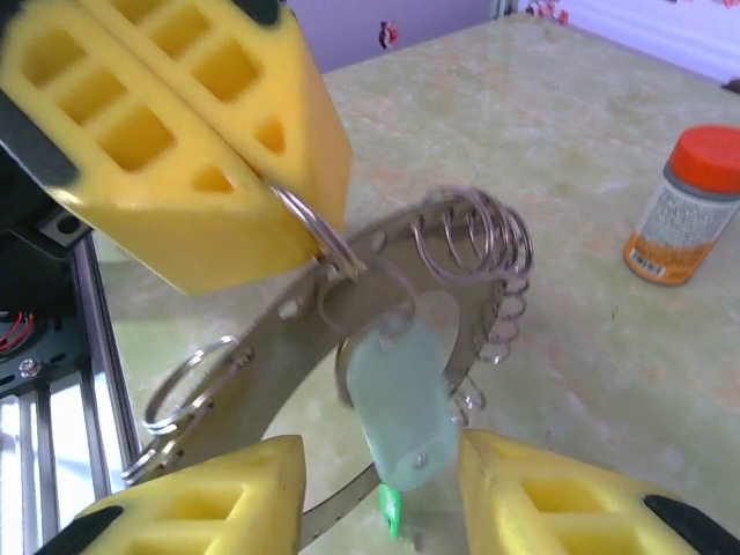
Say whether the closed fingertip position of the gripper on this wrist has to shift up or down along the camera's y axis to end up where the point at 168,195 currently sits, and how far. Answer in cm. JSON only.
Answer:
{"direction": "up", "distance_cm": 4.9}

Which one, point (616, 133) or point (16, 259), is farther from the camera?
point (616, 133)

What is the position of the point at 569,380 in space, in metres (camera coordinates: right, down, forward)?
(0.131, 0.069, 0.300)

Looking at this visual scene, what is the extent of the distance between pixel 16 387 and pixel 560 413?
37.3 cm

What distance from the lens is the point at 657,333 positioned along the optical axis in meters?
0.318

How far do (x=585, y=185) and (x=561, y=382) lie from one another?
22.1cm

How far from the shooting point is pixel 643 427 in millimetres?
276

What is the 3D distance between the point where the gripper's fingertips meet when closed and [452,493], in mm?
194

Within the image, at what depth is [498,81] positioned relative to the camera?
58.1 cm

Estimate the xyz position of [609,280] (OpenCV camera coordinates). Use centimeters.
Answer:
(18.7, 0.2, 35.3)

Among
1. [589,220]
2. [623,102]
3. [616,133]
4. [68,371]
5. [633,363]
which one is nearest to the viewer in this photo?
[633,363]

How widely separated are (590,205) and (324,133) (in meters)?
0.393

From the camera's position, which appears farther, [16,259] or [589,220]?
[589,220]

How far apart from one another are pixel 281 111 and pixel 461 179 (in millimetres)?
398

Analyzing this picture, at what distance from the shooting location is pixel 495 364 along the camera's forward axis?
311 millimetres

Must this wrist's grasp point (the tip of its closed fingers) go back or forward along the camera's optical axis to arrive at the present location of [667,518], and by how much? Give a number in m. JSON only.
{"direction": "back", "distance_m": 0.035}

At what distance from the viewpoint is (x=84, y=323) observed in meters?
0.356

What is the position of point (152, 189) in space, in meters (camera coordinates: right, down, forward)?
(-0.034, -0.014, 0.069)

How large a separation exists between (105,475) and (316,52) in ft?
2.088

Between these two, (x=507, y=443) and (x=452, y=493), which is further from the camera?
(x=452, y=493)

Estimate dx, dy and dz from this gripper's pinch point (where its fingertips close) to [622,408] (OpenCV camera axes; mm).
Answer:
(157, 47, 192)

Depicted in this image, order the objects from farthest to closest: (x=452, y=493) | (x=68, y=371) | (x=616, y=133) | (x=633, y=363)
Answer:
1. (x=616, y=133)
2. (x=68, y=371)
3. (x=633, y=363)
4. (x=452, y=493)

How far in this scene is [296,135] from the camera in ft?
0.234

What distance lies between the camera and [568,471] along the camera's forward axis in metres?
0.071

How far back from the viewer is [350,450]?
27.9 cm

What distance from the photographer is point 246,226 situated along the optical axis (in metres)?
0.071

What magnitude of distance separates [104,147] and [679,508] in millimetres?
100
